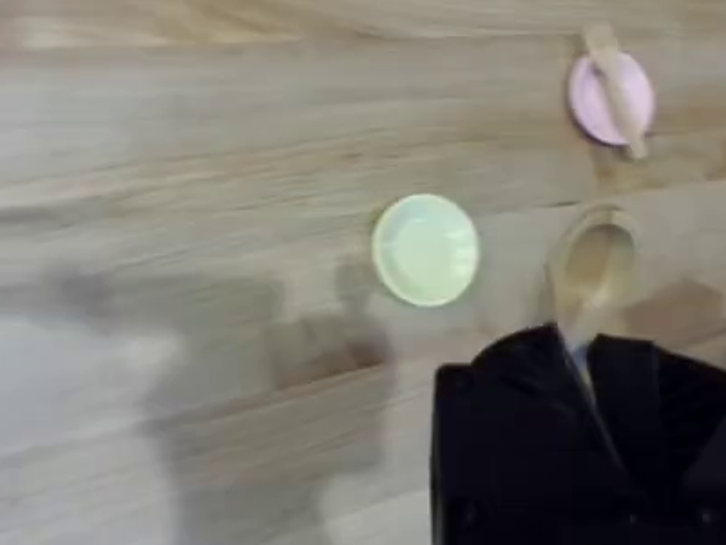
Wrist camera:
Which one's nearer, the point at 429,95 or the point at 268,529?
The point at 268,529 sits closer.
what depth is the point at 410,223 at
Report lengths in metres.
Roughly 0.468 metres.
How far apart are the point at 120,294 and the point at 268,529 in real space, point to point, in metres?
Around 0.173 metres.
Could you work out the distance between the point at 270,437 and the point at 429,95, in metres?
0.268 metres
